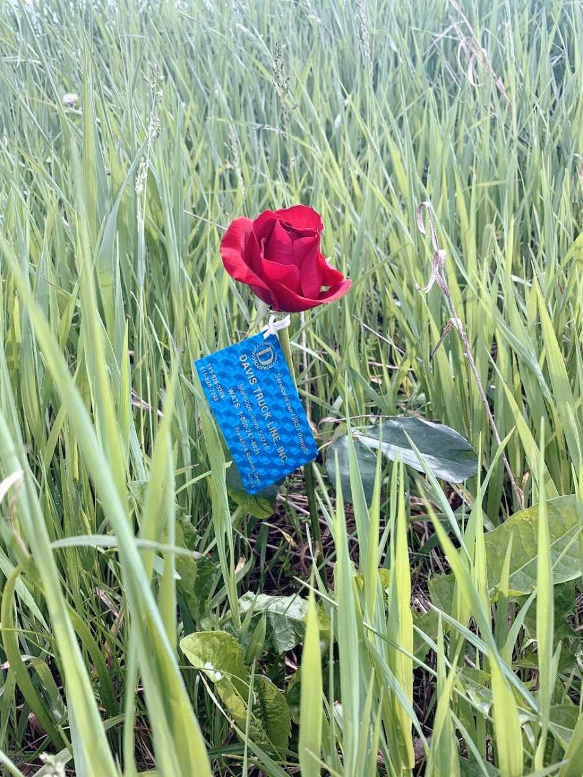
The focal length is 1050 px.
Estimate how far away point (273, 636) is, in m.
0.61
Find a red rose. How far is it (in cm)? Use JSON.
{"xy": [283, 259], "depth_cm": 61.9}
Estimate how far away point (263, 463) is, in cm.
64.5
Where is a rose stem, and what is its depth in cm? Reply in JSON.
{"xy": [308, 465], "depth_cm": 65.4}
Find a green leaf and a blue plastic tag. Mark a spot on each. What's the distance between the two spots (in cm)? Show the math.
Green leaf: at (397, 443), depth ≈ 67.8 cm
Blue plastic tag: at (258, 410), depth ≈ 64.5 cm
Difference in the image plane ≈ 9.2 cm
Depth difference = 67.8 − 64.5 = 3.3 cm
Total distance = √(difference in the image plane² + depth difference²) = √(9.2² + 3.3²) = 9.8 cm
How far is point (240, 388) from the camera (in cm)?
63.7
